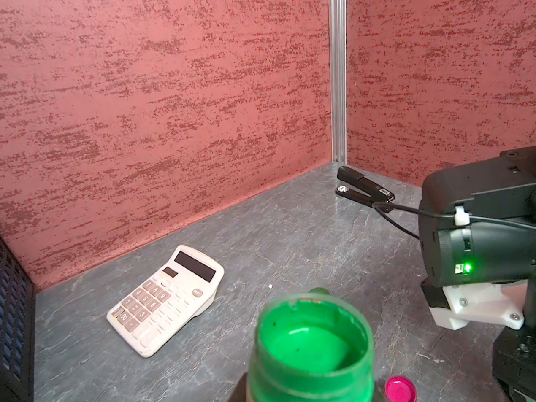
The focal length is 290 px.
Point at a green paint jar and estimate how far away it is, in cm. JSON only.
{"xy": [309, 396], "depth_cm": 5.8}
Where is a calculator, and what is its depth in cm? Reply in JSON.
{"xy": [177, 294], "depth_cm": 41.7}
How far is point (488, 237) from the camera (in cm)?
15.9
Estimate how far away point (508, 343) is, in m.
0.209
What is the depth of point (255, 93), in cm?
66.8
